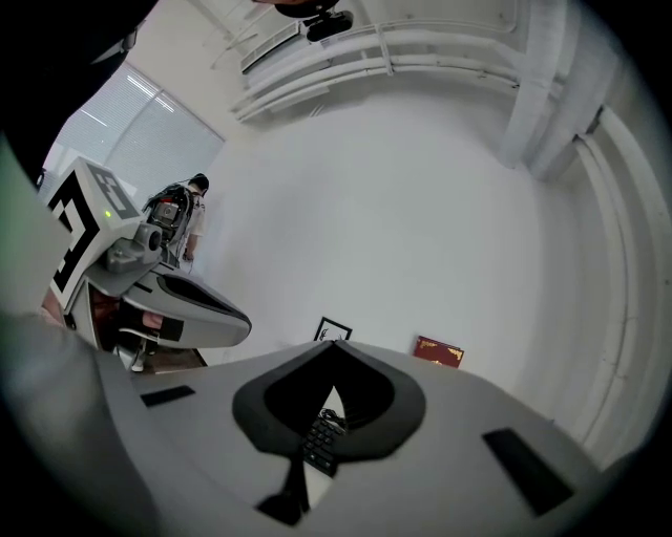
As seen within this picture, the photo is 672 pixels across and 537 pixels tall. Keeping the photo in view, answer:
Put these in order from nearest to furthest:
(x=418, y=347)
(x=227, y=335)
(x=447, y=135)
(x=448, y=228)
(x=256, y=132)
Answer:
(x=227, y=335) < (x=418, y=347) < (x=448, y=228) < (x=447, y=135) < (x=256, y=132)

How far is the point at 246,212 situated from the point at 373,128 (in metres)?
1.186

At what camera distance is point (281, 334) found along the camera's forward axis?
2.590 feet

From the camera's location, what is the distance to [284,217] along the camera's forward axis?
39.01 inches

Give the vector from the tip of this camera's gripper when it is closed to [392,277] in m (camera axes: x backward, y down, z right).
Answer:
(-0.542, -0.006, 0.241)

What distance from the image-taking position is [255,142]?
1.601 m

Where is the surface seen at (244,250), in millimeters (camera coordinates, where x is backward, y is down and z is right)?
(-1085, -121, -691)

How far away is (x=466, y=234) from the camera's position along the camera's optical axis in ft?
1.826

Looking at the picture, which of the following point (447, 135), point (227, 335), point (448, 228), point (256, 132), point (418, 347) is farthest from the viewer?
point (256, 132)

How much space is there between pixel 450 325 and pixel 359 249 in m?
0.505

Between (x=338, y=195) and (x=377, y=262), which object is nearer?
(x=377, y=262)

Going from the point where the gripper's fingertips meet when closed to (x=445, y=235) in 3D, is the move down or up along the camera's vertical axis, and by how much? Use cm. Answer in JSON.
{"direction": "up", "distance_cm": 18.5}

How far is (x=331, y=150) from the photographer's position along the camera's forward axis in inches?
39.01

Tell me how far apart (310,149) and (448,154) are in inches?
38.72

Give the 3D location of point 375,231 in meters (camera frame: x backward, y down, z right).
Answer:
(-0.725, -0.165, 0.182)

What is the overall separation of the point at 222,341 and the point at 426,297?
65.4cm

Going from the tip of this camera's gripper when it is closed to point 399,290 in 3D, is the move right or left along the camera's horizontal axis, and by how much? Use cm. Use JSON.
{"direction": "right", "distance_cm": 26.5}

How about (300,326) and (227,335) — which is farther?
(300,326)

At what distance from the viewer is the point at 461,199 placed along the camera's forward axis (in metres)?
0.590

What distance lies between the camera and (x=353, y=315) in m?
0.674

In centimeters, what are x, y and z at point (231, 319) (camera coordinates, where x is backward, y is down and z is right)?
(-10.7, 4.1, -8.2)

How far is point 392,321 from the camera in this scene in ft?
1.988

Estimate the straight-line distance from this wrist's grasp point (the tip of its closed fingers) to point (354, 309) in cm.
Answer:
59.4

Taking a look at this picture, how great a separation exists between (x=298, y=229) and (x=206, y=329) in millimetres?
874

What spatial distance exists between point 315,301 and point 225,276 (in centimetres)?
87.1

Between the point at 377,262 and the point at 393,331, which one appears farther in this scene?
the point at 377,262

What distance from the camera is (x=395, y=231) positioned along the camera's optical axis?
2.255ft
